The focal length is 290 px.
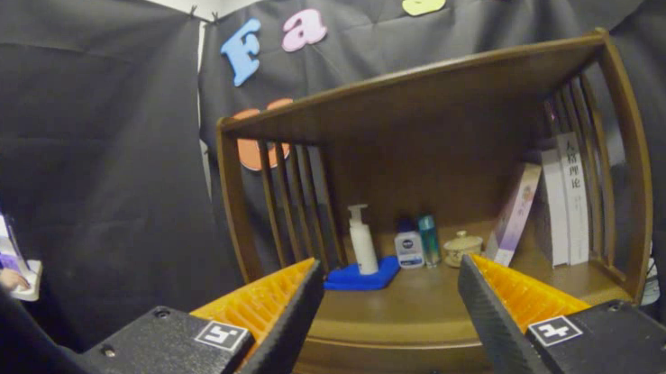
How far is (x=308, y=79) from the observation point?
1.08m

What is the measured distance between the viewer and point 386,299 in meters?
0.54

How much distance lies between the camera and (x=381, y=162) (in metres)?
0.75

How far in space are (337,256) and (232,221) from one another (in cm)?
39.1

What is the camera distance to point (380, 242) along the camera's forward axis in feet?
2.58

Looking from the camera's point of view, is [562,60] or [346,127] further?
[346,127]

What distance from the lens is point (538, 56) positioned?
23.8cm

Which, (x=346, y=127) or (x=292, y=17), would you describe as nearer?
(x=346, y=127)

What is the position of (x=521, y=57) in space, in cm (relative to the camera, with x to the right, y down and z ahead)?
(20.7, -16.2, 24.2)

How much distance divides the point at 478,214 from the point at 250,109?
3.379 feet

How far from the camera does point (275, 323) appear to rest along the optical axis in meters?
0.10

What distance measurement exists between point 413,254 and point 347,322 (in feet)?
0.93

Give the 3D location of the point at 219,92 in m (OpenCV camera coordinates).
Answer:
(-0.567, -0.488, 1.254)

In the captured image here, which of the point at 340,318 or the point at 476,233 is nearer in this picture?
the point at 340,318

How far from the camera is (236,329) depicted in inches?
3.15

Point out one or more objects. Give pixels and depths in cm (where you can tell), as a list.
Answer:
- wooden cabinet [433,174]: 70.3 cm
- small bottle [410,245]: 67.8 cm
- blue cloth [356,281]
- drawer [391,355]
- countertop [415,305]
- shelf board [424,80]: 31.3 cm

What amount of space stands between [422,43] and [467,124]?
1.625 ft

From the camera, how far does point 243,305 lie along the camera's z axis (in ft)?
0.34
